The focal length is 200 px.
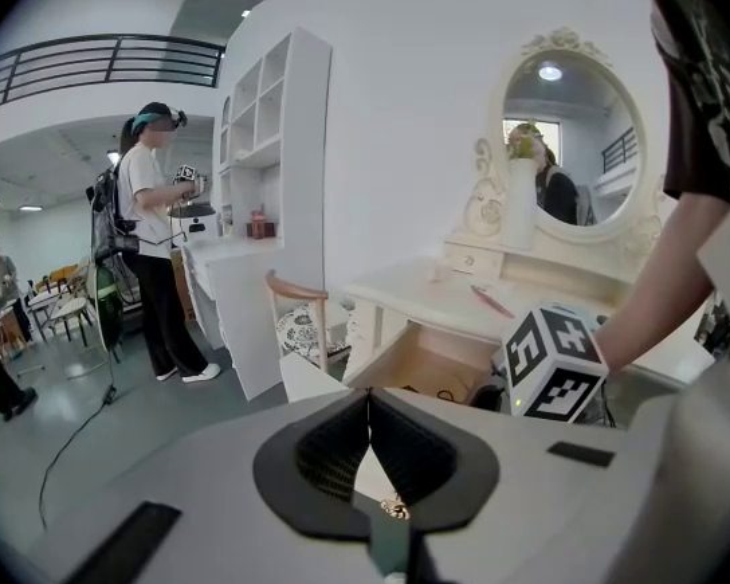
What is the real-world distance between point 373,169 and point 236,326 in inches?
35.12

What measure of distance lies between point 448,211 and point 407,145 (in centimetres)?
30.5

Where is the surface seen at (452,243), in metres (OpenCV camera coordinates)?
(0.254, -0.141, 0.549)

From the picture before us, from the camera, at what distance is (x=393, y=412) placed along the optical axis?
7.7 cm

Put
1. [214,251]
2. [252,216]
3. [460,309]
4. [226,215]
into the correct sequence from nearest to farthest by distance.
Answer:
1. [460,309]
2. [214,251]
3. [252,216]
4. [226,215]

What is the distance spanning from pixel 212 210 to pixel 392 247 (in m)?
1.91

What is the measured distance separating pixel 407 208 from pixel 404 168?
0.516ft

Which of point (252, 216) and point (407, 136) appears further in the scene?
point (252, 216)

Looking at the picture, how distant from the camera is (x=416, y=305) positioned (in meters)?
0.33

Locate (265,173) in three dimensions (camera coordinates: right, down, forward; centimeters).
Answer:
(-70.9, -83.9, 123.8)

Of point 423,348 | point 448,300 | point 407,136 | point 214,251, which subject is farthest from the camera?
point 214,251

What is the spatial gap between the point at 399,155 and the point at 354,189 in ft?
0.84

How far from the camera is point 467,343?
0.38 meters

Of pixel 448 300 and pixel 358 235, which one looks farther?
pixel 358 235

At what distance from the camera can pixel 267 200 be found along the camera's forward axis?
4.221 feet

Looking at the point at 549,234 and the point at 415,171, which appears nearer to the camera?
the point at 549,234

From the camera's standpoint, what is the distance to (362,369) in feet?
0.88

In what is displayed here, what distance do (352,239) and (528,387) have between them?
911mm

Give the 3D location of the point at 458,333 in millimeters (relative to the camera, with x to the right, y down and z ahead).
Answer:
(147, 66, 297)

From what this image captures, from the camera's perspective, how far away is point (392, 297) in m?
0.36

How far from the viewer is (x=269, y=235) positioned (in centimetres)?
123.2

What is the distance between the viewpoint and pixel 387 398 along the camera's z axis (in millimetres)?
89

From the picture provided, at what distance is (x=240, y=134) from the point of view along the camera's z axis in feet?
3.29
